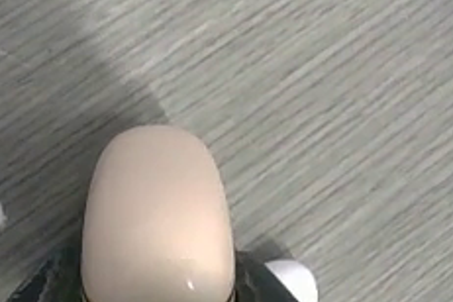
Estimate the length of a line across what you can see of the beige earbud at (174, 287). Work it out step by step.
Real span ≈ 2.1 cm
Endpoints: (83, 287), (232, 287)
Span in the image = 232 - 83 = 149 px
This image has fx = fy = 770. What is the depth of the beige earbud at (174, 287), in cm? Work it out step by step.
Distance = focal length × real span / span in the image = 770 × 2.1 / 149 = 10.9 cm
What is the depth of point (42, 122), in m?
0.140
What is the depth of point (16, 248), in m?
0.146
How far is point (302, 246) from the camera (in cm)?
17.7
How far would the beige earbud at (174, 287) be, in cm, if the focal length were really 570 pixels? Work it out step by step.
Distance = focal length × real span / span in the image = 570 × 2.1 / 149 = 8.0 cm
